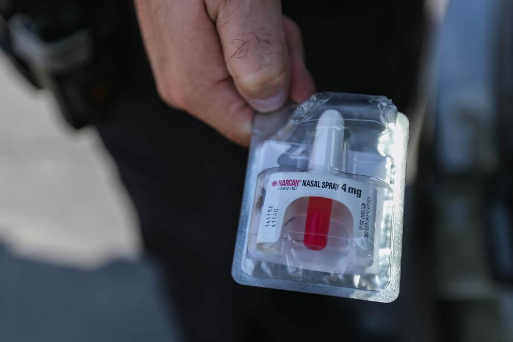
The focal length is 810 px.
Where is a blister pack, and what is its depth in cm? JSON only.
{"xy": [325, 198], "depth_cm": 33.8}
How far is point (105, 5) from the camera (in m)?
0.46
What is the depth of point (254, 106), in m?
0.37
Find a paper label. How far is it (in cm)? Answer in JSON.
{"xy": [316, 188], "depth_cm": 33.7}
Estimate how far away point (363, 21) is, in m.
0.45
